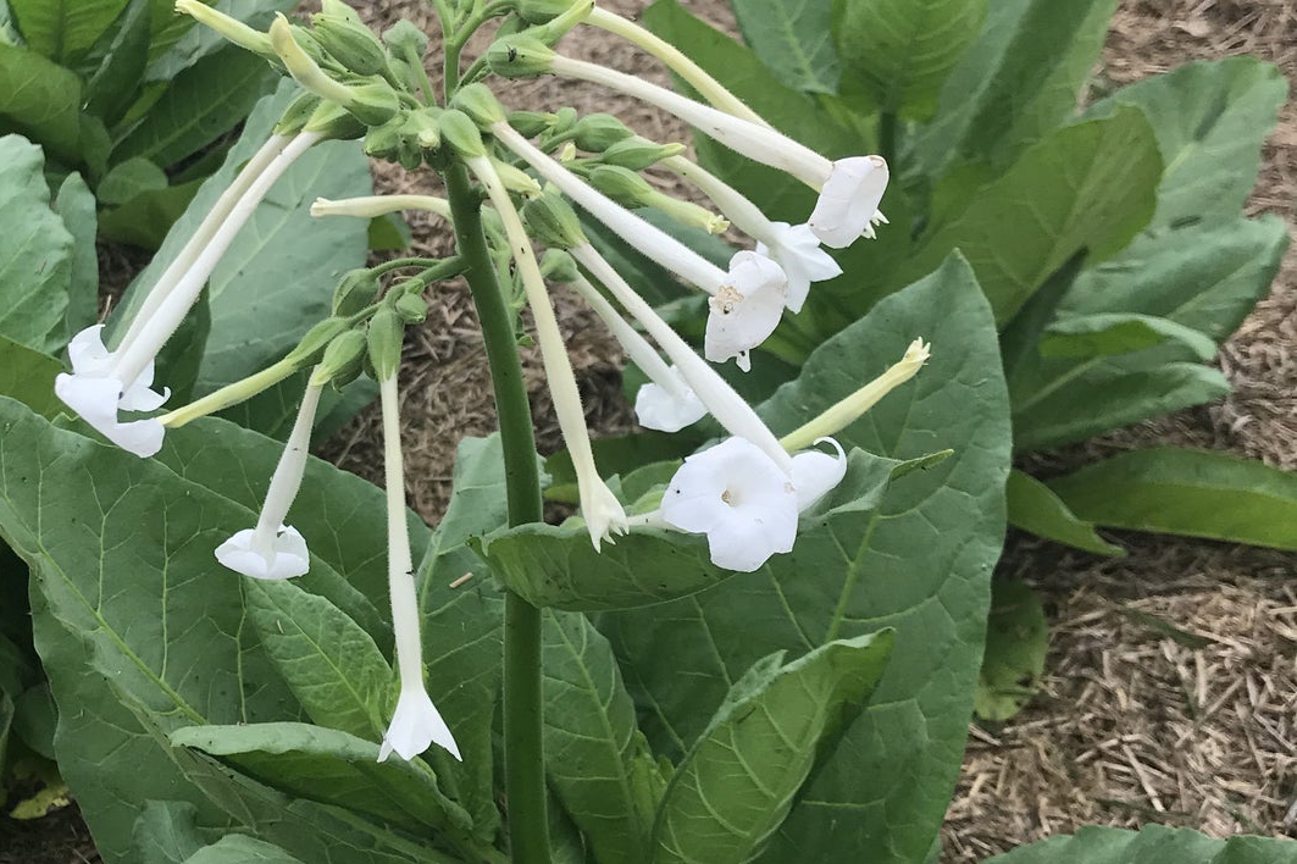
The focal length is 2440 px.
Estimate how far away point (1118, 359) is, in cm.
90.0
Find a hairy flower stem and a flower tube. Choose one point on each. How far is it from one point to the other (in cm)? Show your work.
Hairy flower stem: pixel (517, 513), depth ≈ 55.3 cm
Flower tube: pixel (406, 602), depth ≈ 52.3 cm
Gap across the image ≈ 3.1 cm
Depth gap = 55.3 - 52.3 = 3.0 cm
Distance = sqrt(gap across the image^2 + depth gap^2) = sqrt(3.1^2 + 3.0^2) = 4.3 cm
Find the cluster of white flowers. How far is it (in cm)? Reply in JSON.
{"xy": [681, 375], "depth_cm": 50.0}
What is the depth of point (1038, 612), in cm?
86.5
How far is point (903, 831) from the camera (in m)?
0.650
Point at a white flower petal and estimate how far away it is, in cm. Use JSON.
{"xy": [733, 503], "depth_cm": 46.9}
